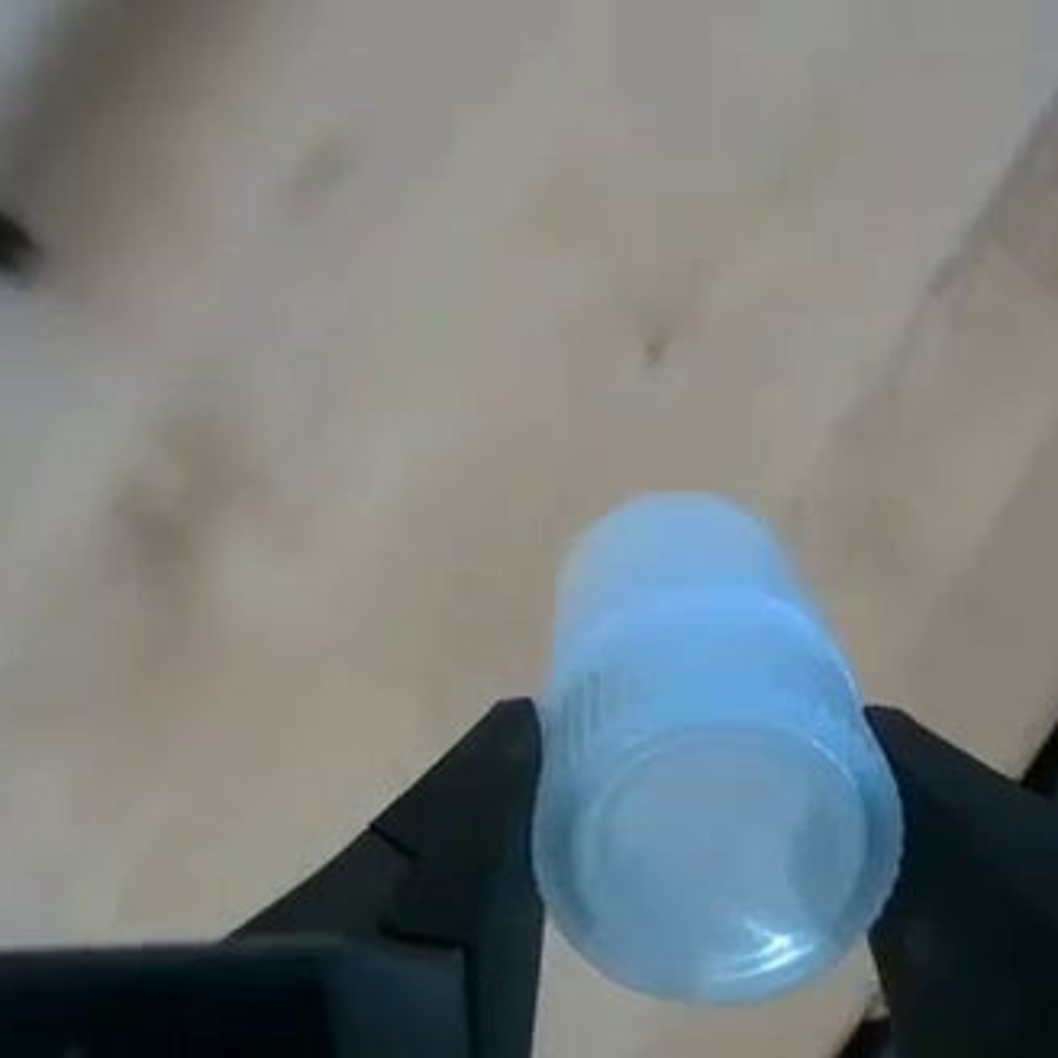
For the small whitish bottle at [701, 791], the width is 3cm.
